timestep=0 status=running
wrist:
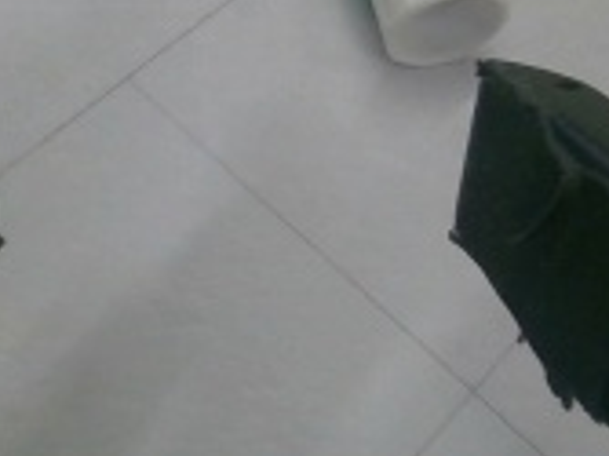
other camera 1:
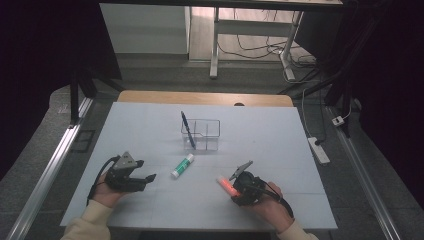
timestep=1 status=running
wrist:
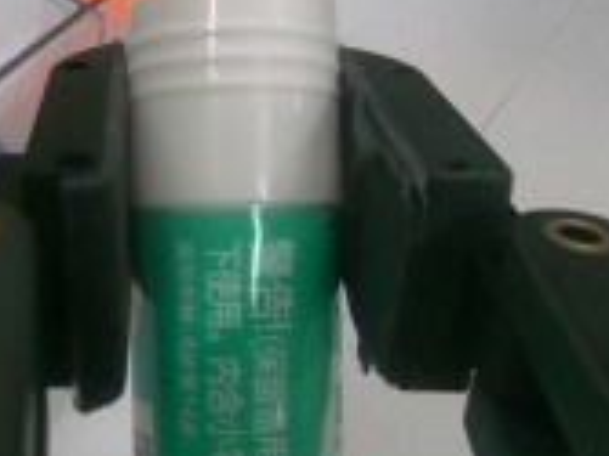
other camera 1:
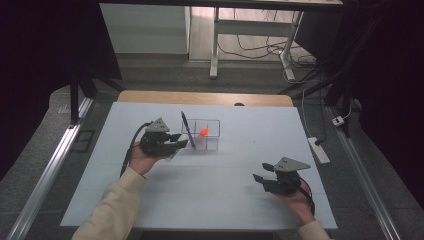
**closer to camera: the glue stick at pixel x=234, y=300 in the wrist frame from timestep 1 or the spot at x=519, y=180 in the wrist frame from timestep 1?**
the glue stick at pixel x=234, y=300 in the wrist frame from timestep 1

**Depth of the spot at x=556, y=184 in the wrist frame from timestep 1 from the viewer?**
about 28.3 cm

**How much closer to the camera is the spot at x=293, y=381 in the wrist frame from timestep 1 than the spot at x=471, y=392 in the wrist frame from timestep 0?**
6.9 cm

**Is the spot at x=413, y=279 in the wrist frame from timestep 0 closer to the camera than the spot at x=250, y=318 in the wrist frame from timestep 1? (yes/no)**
no

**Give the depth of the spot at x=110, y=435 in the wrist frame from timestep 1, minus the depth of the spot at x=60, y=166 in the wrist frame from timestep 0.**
4.8 cm

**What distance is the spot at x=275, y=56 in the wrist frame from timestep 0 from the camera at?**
about 17.4 cm

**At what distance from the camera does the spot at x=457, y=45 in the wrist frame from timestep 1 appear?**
about 31.1 cm

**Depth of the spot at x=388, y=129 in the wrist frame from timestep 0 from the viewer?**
about 17.0 cm

